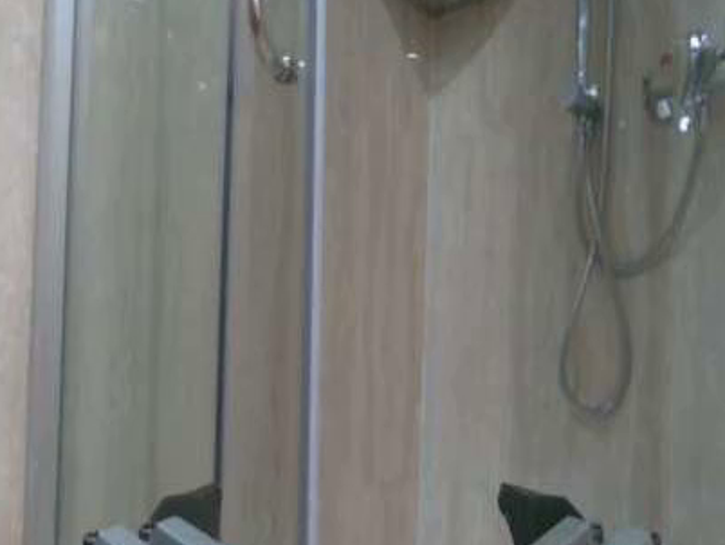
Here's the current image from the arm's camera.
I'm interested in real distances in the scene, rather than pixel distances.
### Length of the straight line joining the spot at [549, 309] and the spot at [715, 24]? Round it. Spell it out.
Seventeen inches

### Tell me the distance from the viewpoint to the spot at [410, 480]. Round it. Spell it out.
Fifty-one inches

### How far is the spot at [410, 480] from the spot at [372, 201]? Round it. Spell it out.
Nineteen inches

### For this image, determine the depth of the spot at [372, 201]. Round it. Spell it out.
Forty-eight inches

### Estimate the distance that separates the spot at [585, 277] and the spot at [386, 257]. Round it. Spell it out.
Fifteen inches

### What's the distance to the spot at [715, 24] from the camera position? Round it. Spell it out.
Forty inches

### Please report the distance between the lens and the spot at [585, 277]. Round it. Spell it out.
Forty-three inches

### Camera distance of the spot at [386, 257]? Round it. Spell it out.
Forty-nine inches

